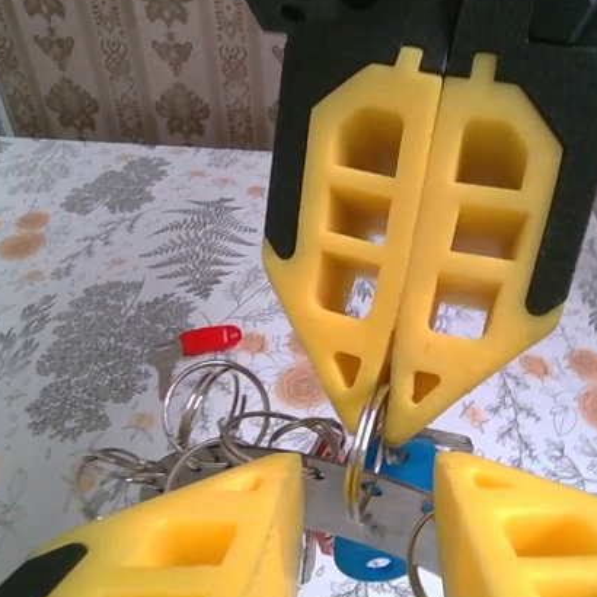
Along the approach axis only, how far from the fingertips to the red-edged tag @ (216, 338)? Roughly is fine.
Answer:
In the pointing direction, the distance still to close between the jaws and the red-edged tag @ (216, 338) is 11in.
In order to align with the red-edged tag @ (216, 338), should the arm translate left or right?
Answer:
The red-edged tag @ (216, 338) lies to the gripper's left.
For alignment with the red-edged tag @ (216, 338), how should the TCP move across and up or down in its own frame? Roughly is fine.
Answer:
To center the red-edged tag @ (216, 338) on the tool axis, the gripper moves 4in left and 6in down.
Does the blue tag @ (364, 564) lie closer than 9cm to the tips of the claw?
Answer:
yep
